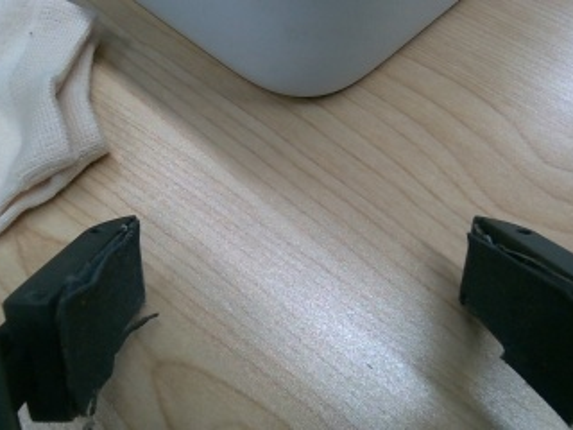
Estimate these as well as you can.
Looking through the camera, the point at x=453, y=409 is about nine centimetres away.
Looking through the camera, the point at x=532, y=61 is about fifteen centimetres away.
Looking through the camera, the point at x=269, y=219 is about eleven centimetres away.
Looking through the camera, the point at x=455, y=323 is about ten centimetres away.
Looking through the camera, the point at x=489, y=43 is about fifteen centimetres away.
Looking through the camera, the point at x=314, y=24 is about ten centimetres away.
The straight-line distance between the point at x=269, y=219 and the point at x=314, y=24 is five centimetres.
